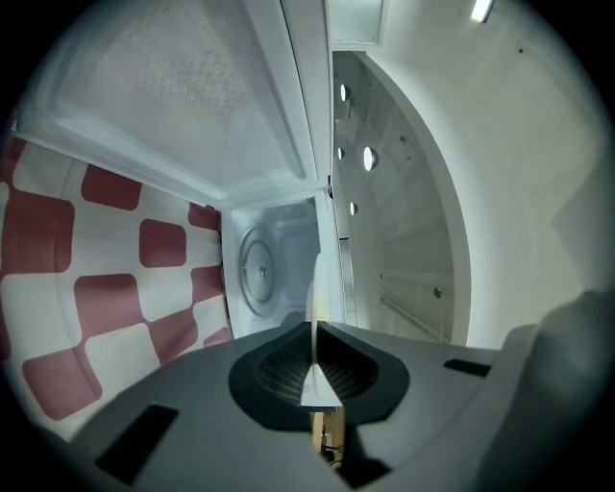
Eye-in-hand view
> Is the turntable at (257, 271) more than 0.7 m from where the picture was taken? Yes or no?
no
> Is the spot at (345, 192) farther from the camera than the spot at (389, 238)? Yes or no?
yes
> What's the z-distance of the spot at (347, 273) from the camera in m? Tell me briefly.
5.20 m, roughly.
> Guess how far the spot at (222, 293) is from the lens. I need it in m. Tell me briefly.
I'd estimate 0.29 m.
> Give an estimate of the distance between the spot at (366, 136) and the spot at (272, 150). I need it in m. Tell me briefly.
Straight line: 5.50 m.
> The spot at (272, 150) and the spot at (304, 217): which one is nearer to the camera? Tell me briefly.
The spot at (272, 150) is closer.
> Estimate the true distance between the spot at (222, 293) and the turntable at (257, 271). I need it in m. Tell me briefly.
Estimated: 0.10 m.
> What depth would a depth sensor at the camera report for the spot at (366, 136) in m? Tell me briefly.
3.86 m from the camera.
